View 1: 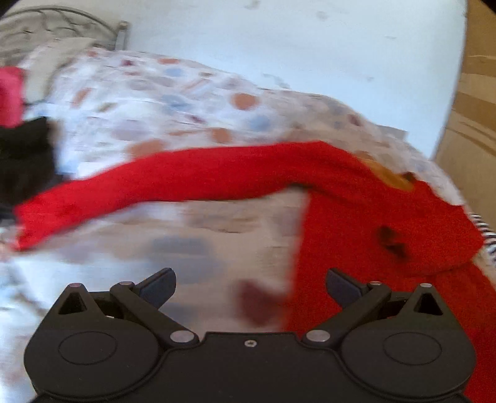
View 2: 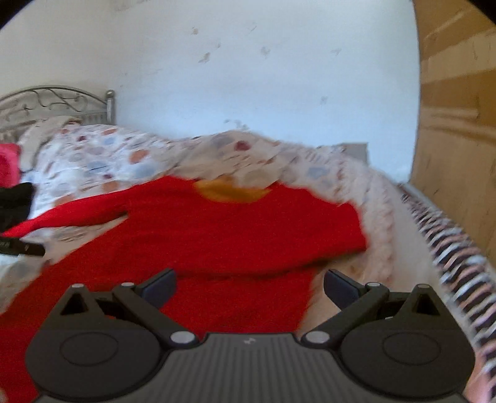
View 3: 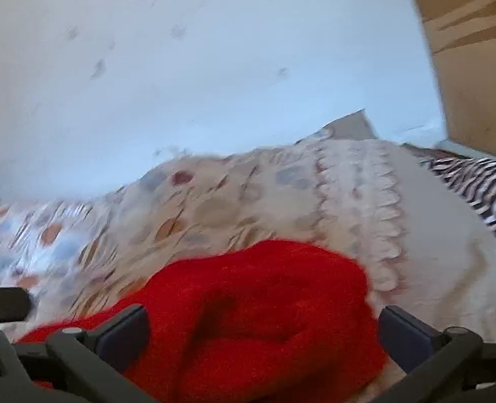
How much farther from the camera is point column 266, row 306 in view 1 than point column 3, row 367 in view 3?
0.122 meters.
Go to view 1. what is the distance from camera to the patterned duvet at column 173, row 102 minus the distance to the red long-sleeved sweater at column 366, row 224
0.170 meters.
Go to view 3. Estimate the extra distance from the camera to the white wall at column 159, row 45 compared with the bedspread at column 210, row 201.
0.833 meters.
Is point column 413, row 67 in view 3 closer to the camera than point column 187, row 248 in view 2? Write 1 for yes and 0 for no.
0
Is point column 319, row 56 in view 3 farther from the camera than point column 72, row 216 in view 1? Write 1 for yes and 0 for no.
1
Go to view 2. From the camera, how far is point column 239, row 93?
1.317 meters.
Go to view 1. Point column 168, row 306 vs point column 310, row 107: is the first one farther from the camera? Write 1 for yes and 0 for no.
0
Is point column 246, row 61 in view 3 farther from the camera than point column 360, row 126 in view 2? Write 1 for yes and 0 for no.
1
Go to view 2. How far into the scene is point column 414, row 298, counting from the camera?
0.066 meters.
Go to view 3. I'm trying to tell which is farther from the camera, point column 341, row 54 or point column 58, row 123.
Point column 58, row 123.
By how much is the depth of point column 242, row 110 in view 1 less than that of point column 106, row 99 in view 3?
1.123 meters.
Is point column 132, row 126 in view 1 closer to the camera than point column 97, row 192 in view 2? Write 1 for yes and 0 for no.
1
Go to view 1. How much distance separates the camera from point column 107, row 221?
0.205 meters.
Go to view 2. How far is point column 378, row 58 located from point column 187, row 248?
1.462 meters.
